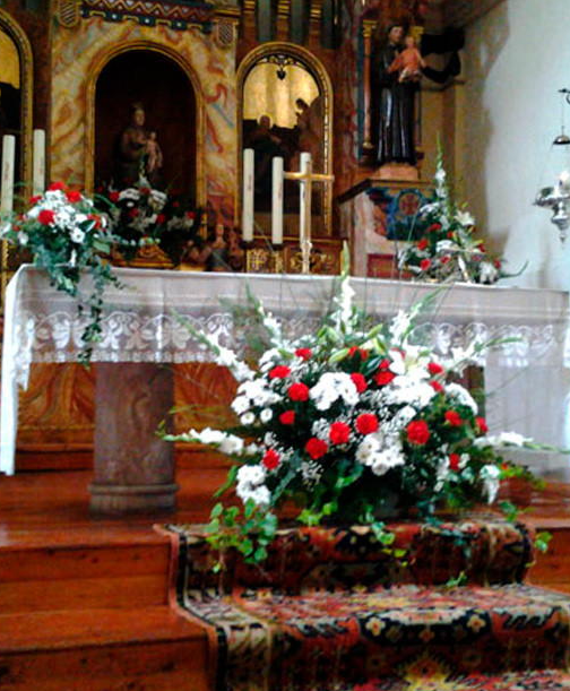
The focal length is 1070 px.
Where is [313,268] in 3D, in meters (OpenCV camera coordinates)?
(0.23, -0.62, 8.63)

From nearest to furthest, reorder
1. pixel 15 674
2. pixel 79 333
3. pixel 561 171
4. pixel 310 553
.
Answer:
pixel 15 674, pixel 310 553, pixel 79 333, pixel 561 171

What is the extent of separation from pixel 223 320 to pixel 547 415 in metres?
2.04

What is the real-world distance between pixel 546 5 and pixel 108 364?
17.1 ft

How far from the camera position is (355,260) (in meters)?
8.53

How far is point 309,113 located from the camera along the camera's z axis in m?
9.02

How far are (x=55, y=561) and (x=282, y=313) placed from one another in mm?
1734

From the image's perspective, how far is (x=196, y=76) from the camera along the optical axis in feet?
27.7

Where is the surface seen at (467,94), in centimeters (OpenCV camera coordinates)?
(161, -221, 941)

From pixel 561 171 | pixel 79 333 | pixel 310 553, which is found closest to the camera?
pixel 310 553

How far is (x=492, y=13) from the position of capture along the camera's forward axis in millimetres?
9033

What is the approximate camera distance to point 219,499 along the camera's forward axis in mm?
5282

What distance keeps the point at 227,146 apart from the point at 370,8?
1.59 meters

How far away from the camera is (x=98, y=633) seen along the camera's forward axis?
3342 millimetres

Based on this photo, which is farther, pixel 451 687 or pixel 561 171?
pixel 561 171

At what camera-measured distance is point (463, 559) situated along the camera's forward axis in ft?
13.4

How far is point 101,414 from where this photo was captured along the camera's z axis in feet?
15.8

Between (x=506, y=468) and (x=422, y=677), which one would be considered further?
(x=506, y=468)

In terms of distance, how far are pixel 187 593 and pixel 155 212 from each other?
14.8 feet

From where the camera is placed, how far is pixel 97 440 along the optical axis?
189 inches

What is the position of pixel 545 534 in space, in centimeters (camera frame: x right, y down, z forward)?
(99, 72, 407)

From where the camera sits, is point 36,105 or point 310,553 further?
point 36,105

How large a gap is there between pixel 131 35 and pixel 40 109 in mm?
919
